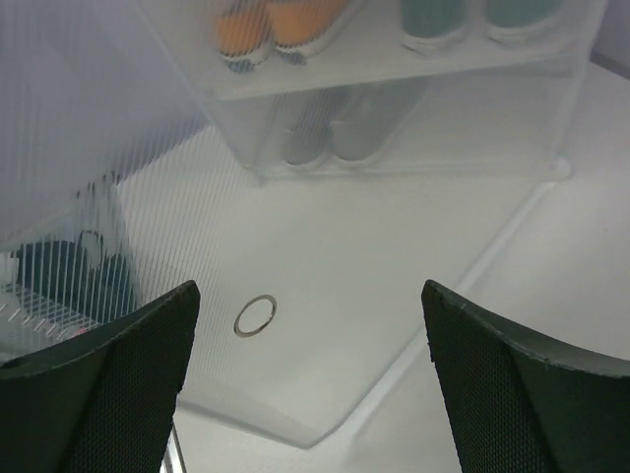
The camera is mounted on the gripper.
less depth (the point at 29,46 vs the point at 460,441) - the point at 460,441
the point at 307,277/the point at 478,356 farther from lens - the point at 307,277
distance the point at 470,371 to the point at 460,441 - 1 inch
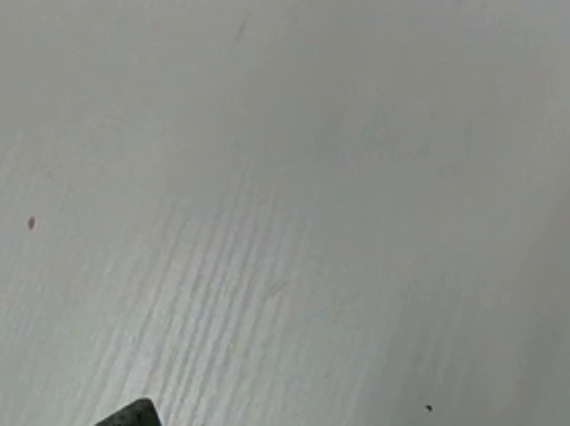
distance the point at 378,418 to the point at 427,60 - 4 inches
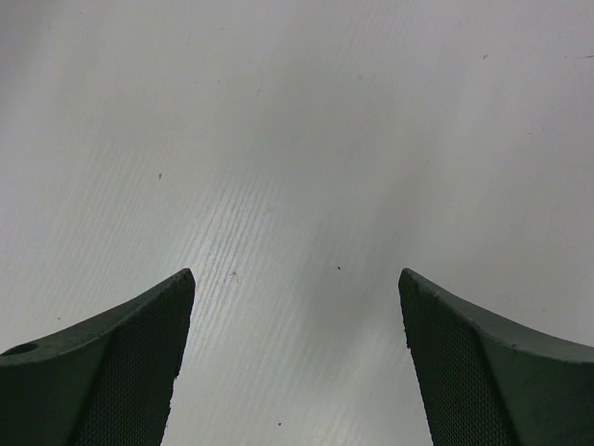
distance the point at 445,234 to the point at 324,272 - 3 inches
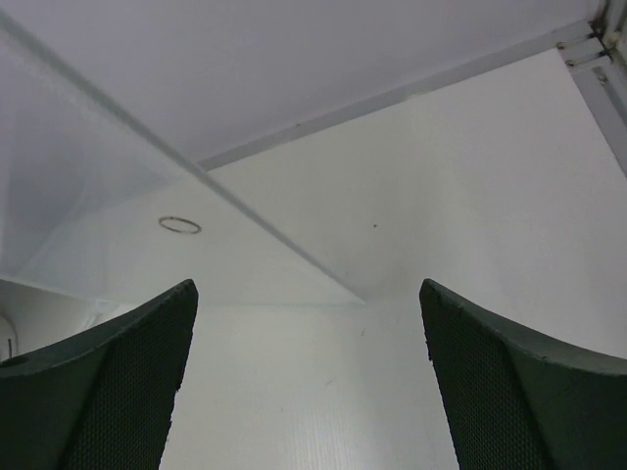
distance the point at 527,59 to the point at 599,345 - 13 inches
